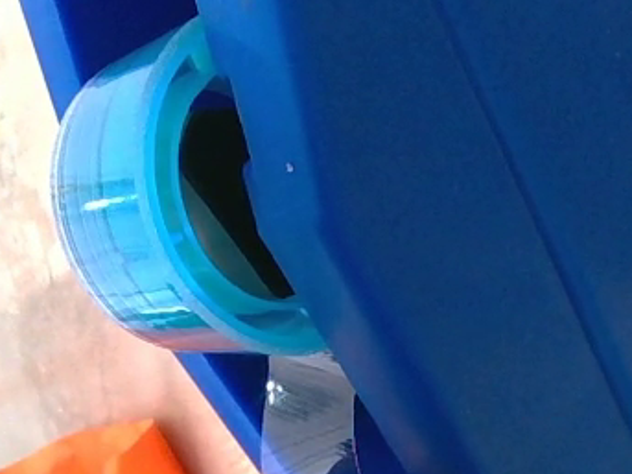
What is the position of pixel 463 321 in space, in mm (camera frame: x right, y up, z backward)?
(15, -9, -72)

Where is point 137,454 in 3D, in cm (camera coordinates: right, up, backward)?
(-6.4, -7.8, -25.8)

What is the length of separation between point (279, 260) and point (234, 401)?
1.53 inches

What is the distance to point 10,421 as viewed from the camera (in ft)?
1.511

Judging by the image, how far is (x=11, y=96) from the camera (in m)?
0.301

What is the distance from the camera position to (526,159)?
0.254 feet

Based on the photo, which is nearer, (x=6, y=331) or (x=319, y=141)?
(x=319, y=141)

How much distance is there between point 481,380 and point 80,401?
0.997ft

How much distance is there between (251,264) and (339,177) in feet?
0.053

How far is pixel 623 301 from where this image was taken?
0.283 ft

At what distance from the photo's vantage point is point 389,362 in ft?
0.231

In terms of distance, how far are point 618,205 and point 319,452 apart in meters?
0.051

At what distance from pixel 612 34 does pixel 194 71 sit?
2.01 inches

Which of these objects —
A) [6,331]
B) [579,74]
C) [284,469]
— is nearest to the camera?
[579,74]

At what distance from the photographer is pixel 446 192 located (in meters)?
0.071

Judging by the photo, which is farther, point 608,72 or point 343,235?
point 608,72

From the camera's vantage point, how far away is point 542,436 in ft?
0.256

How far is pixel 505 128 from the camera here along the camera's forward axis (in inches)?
2.98

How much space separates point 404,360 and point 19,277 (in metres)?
0.329

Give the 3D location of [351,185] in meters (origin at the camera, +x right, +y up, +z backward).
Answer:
(0.003, 0.005, -0.065)

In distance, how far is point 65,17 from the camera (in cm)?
9.1

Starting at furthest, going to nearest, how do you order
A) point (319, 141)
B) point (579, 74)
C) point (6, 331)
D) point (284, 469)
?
point (6, 331)
point (284, 469)
point (579, 74)
point (319, 141)
